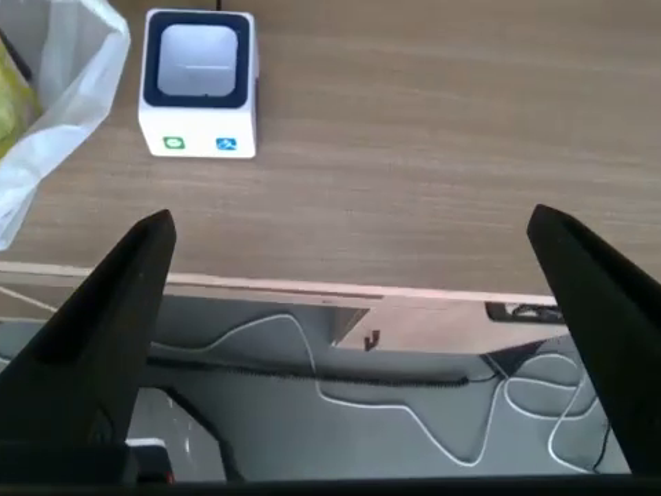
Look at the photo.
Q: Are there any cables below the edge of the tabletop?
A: Yes, there are cables below the edge of the tabletop.
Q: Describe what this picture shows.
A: Two black gripper fingers are open over the edge of a wood-look counter with a white and dark blue box-shaped device and a white plastic bag on it, and cables lie on the grey area below.
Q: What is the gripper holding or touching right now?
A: Nothing; it's empty.
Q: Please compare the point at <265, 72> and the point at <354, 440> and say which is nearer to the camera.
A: the point at <265, 72>
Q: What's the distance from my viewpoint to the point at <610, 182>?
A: 45.6 cm
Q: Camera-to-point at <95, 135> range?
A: 39.3 cm
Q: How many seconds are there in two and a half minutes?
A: There are 150 seconds in two and a half minutes.
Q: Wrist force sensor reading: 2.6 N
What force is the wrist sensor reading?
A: 2.6 N
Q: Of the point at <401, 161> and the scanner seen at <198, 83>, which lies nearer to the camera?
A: the scanner seen at <198, 83>
